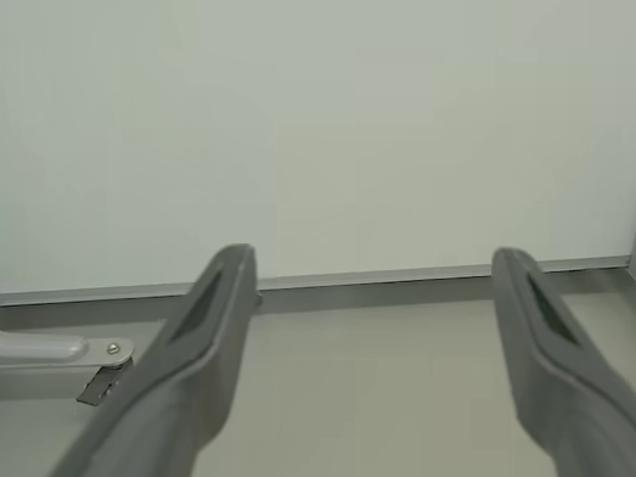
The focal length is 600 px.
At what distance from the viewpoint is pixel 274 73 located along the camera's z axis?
708 millimetres

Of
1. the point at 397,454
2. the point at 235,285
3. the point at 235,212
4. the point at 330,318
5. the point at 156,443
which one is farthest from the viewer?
the point at 330,318

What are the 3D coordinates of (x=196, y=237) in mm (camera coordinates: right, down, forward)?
(-161, -1, 818)

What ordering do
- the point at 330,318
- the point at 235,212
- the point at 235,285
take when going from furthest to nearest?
the point at 330,318
the point at 235,212
the point at 235,285

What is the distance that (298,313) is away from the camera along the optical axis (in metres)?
0.92

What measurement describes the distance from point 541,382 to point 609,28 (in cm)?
74.4

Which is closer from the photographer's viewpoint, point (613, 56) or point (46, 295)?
point (613, 56)

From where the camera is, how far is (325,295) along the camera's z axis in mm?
948

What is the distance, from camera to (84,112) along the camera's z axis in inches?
28.48

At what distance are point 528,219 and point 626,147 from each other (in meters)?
0.16

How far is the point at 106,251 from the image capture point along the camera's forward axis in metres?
0.82

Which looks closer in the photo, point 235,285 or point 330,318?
point 235,285

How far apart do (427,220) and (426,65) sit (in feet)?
0.71

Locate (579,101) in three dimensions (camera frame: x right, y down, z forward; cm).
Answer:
(33.5, -17.5, 74.0)

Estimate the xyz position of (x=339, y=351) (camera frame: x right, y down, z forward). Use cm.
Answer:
(3.3, 15.8, 83.8)

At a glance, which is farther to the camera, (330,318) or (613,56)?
(330,318)

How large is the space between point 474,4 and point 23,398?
0.74 meters

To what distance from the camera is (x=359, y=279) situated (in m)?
0.86

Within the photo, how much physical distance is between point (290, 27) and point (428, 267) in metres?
0.39

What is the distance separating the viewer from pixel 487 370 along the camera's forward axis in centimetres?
78.7

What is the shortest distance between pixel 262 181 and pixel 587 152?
434 mm

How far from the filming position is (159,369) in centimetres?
8.1

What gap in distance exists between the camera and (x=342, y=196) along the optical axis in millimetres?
794
